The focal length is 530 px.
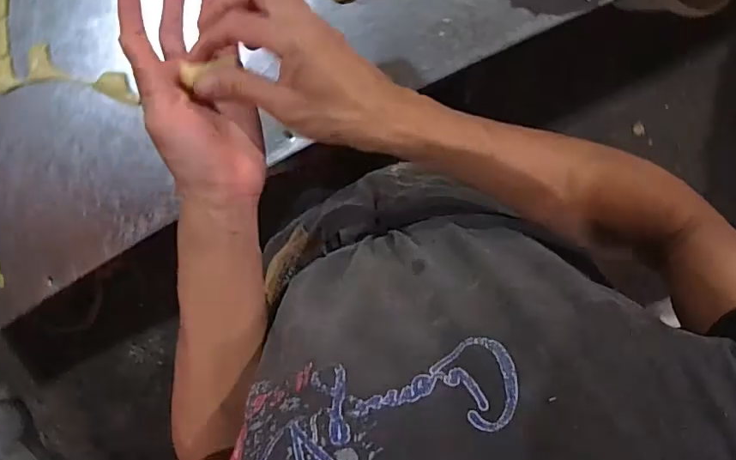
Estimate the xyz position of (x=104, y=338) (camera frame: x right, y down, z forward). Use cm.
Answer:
(-78.6, 32.9, 140.7)

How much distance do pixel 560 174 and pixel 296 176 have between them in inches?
31.45

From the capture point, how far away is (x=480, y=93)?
133.3 cm

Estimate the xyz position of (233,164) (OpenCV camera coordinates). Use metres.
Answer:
(-0.087, -0.041, 0.330)

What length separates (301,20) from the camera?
309 mm

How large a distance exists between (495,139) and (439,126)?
0.038 meters

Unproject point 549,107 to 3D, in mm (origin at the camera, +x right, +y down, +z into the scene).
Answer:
(506, -340, 1387)

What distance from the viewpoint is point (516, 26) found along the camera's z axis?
0.575 metres

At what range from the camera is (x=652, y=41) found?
4.286 ft

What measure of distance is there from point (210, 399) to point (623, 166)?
344 mm

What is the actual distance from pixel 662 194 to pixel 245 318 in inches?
12.10

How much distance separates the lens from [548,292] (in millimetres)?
275

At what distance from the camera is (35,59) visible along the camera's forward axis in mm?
565

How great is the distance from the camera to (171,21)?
1.140 ft

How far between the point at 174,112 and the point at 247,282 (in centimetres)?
13.0

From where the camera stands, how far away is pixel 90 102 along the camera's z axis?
0.585 metres

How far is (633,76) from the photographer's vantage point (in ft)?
4.415
